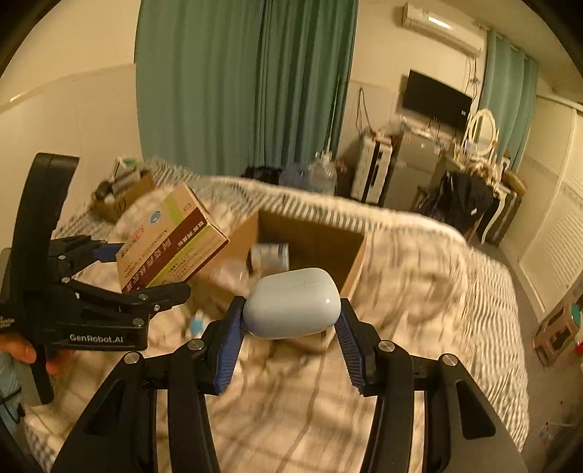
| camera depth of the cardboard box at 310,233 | 41.3 cm |
